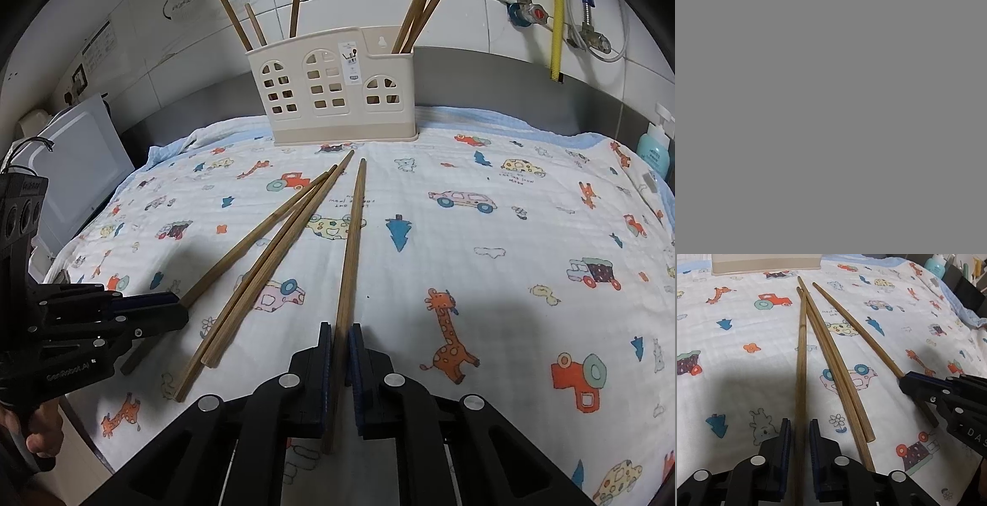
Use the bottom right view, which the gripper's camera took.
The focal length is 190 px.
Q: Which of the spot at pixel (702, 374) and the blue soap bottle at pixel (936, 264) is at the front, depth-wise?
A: spot at pixel (702, 374)
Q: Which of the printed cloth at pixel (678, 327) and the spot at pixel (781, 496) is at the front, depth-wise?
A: spot at pixel (781, 496)
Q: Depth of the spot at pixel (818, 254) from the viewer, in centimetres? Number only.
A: 26.9
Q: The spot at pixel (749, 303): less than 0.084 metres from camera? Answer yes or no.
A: no
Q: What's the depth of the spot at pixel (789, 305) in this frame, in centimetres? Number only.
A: 20.3
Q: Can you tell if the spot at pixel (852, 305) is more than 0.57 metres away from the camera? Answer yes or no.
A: no
